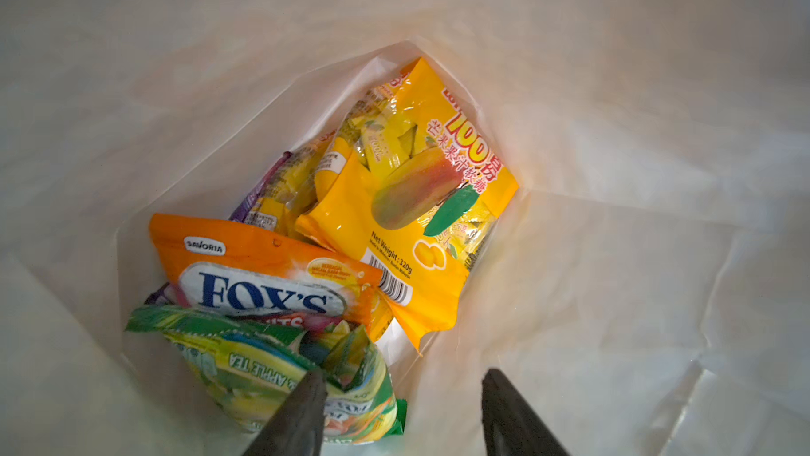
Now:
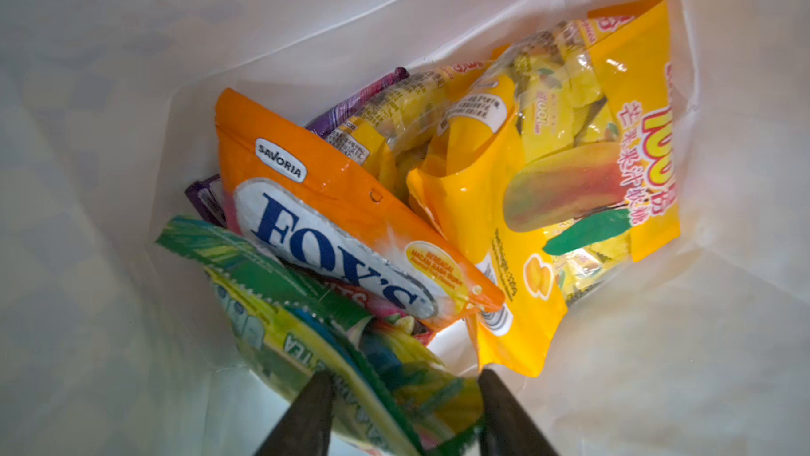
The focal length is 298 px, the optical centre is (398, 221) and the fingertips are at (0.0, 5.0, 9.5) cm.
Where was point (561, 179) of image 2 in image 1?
[412, 183]
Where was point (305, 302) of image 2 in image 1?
[239, 326]
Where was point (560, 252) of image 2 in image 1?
[439, 232]
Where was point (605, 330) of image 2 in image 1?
[496, 273]
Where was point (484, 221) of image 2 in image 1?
[354, 229]
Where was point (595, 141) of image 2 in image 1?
[422, 151]
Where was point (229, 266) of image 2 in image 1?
[179, 325]
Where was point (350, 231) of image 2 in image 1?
[266, 272]
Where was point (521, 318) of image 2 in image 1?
[422, 287]
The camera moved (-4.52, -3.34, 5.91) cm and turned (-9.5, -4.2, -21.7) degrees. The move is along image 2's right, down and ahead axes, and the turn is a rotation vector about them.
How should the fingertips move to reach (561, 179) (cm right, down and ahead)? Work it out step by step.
Same point in image 1: (412, 183)
Lens distortion: small
With the camera's turn undone = (412, 183) rotated by (9.5, 4.2, 21.7) degrees = (458, 144)
Parallax in x = 458 - 561 = -103 px
Pixels from centre = 458 - 398 = 60 px
Depth = (focal length · move right - pixels from centre · move ahead) / parallax = (298 · (-4.52) - 60 · 5.91) / (-103) = (-1346.96 - 354.6) / (-103) = -1701.56 / (-103) = 16.5 cm
Right of the camera = (x - centre x) · depth / focal length = (561 - 398) · 16.5 / 298 = 9.0 cm
Down from the camera = (y - centre y) · depth / focal length = (179 - 221) · 16.5 / 298 = -2.3 cm
From the fingertips = (right, down, depth) - fingertips = (9.0, -2.3, 16.5) - (0.0, 5.0, 9.5) = (9.0, -7.3, 7.0) cm
Between the fingers? no
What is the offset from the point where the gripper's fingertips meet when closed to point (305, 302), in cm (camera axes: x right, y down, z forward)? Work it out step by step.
Same point in image 1: (239, 326)
Lens distortion: small
With the camera's turn undone = (239, 326) rotated by (9.5, 4.2, 21.7) degrees = (253, 214)
Parallax in y = 214 - 302 = -88 px
Pixels from centre = 214 - 221 = -7 px
Depth = (focal length · move down - pixels from centre · move ahead) / parallax = (298 · (-3.34) - (-7) · 5.91) / (-88) = (-995.32 - (-41.37)) / (-88) = -953.95 / (-88) = 10.8 cm
Right of the camera ≈ -3.4 cm
Down from the camera ≈ 2.7 cm
From the fingertips = (right, down, depth) - fingertips = (-3.4, 2.7, 10.8) - (0.0, 5.0, 9.5) = (-3.4, -2.3, 1.3) cm
Between the fingers? no
